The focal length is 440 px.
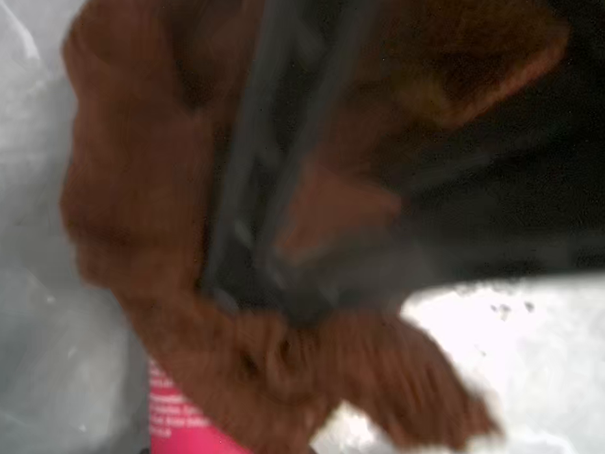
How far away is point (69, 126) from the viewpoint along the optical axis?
10.4 centimetres

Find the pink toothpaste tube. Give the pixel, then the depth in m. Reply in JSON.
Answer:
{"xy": [204, 453], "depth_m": 0.082}

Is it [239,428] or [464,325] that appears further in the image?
[464,325]

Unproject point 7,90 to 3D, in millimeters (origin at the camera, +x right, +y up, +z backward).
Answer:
(-78, 34, -104)

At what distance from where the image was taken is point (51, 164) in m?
0.103

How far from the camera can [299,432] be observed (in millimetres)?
87

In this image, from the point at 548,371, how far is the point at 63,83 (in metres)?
0.137

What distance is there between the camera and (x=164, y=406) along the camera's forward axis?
85mm

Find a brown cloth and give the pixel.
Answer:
(145, 153)

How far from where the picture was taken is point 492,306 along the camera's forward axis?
11.3 centimetres

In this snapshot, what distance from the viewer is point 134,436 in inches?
3.85

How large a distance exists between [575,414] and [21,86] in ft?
0.509

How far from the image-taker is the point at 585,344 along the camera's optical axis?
0.375ft

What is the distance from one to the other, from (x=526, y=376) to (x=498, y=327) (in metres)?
0.012

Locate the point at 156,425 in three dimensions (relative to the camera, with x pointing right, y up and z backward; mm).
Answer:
(-30, -38, -86)

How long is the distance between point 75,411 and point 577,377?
11.8cm

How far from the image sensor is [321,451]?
10.3cm
